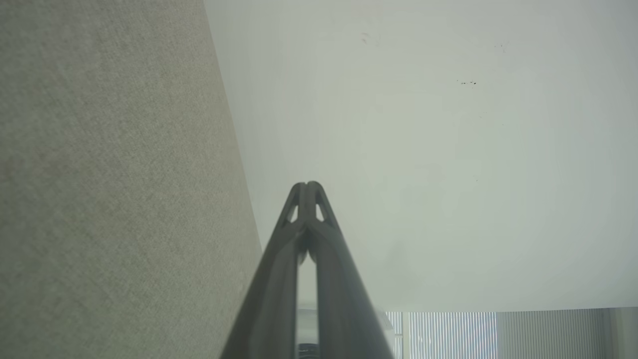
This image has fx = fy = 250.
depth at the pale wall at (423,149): 0.672 m
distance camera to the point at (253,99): 0.598 m
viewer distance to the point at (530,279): 0.948 m
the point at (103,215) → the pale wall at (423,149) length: 0.682 m
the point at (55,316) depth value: 0.118 m
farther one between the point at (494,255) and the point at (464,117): the point at (494,255)
